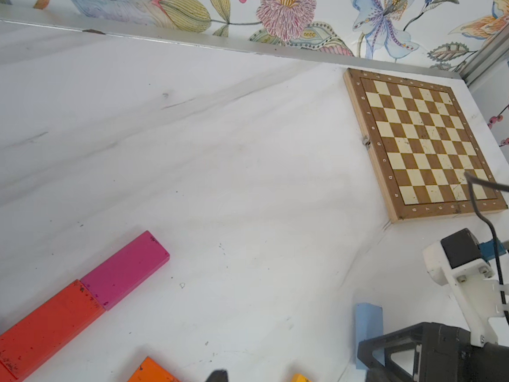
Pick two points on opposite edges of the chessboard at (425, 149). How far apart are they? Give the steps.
True span ~ 23.6 cm
Opposite edges: (401, 78), (447, 214)
Apparent span = sqrt((447 - 401)**2 + (214 - 78)**2) = 144 px
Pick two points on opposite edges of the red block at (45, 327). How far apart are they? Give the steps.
True span ~ 3.1 cm
Opposite edges: (32, 311), (61, 347)
Apparent span = sqrt((61 - 32)**2 + (347 - 311)**2) = 46 px
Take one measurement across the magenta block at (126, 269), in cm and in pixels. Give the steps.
True span ~ 3.0 cm
Opposite edges: (114, 254), (139, 284)
Apparent span = sqrt((139 - 114)**2 + (284 - 254)**2) = 39 px
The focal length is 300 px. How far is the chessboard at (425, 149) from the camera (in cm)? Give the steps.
Depth = focal length * true span / apparent span = 300 * 23.6 / 144 = 49.2 cm
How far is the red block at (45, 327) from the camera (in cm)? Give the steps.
Depth = focal length * true span / apparent span = 300 * 3.1 / 46 = 20.2 cm
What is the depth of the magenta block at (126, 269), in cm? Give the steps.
Depth = focal length * true span / apparent span = 300 * 3.0 / 39 = 23.1 cm
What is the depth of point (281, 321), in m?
0.288
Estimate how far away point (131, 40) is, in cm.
34.1
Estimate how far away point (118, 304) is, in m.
0.241
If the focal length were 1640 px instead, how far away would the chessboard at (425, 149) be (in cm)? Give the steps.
Depth = focal length * true span / apparent span = 1640 * 23.6 / 144 = 268.8 cm
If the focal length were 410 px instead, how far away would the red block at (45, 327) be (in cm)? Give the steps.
Depth = focal length * true span / apparent span = 410 * 3.1 / 46 = 27.6 cm
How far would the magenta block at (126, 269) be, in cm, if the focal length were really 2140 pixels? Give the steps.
Depth = focal length * true span / apparent span = 2140 * 3.0 / 39 = 164.6 cm
